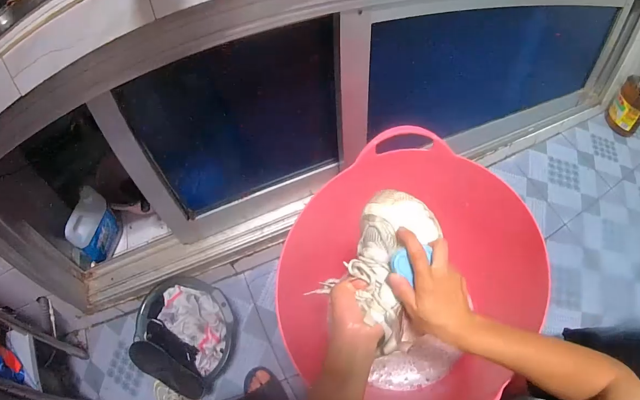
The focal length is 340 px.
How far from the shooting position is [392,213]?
1.358ft

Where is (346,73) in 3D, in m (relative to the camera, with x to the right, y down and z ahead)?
(0.039, -0.211, 0.535)

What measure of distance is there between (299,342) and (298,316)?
3.8cm

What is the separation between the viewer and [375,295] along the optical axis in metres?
0.41

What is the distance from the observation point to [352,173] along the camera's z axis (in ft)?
1.83

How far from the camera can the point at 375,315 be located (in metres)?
0.39

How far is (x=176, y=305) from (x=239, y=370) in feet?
0.70

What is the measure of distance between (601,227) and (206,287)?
1188mm

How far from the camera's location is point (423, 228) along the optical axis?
0.42 m

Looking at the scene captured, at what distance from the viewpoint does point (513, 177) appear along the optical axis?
0.93 meters

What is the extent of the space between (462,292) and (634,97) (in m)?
1.29

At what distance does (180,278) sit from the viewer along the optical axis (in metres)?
0.79

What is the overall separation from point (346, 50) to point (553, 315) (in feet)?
2.67

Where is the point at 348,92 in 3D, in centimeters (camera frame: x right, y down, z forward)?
(4.6, -18.6, 56.3)

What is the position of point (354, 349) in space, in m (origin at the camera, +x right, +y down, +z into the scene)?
(0.033, 0.180, 0.375)

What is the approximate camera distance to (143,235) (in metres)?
0.90

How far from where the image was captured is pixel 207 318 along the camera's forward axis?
2.392ft

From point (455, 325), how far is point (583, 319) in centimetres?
66.8
